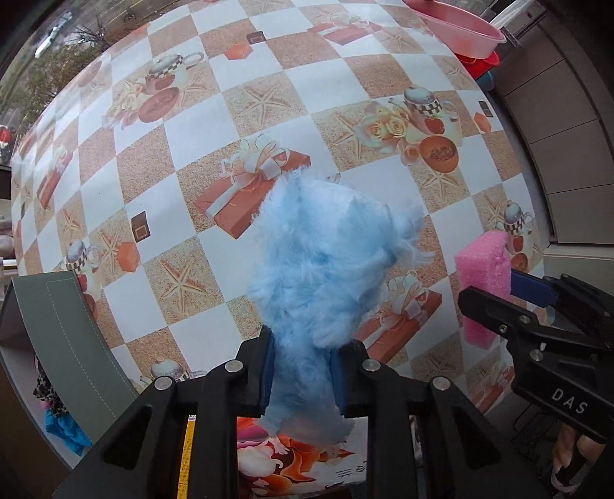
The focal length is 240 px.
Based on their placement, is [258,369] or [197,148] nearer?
[258,369]

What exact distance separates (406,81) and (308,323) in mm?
267

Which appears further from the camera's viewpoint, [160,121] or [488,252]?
[160,121]

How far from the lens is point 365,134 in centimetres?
18.6

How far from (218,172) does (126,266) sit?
129 millimetres

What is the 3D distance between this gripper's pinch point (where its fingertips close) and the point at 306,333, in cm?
4.7

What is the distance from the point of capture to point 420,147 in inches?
7.45

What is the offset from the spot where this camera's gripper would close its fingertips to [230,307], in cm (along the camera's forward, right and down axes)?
(5.9, -5.9, 0.4)

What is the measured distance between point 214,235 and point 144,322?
11.3 cm

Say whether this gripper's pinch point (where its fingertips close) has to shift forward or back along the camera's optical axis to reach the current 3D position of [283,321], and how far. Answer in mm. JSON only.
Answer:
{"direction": "back", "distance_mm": 42}

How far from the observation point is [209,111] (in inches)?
7.02

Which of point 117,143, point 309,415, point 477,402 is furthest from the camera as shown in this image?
point 477,402

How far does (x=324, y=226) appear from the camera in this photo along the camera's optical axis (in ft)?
0.274

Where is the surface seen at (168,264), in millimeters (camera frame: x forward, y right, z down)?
(186, -118, 2)

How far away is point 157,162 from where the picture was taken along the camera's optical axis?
17.9cm

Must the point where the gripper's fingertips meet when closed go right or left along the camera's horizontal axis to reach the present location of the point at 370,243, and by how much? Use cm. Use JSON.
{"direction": "right", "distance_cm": 2.4}

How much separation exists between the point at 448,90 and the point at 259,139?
9.28 inches

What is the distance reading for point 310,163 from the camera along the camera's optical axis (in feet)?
0.611

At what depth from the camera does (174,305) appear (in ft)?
0.616

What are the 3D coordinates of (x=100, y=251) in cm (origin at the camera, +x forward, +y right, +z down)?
(18.1, -21.0, -1.1)

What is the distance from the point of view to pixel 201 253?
0.612 ft

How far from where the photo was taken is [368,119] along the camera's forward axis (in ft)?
0.608

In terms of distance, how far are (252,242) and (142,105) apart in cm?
20.7

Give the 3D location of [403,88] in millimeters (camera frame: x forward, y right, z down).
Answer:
(184, 109, -186)

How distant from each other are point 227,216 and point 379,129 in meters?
0.159

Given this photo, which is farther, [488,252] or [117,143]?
[117,143]

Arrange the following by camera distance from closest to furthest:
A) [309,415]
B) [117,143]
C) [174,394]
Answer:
[174,394] < [309,415] < [117,143]
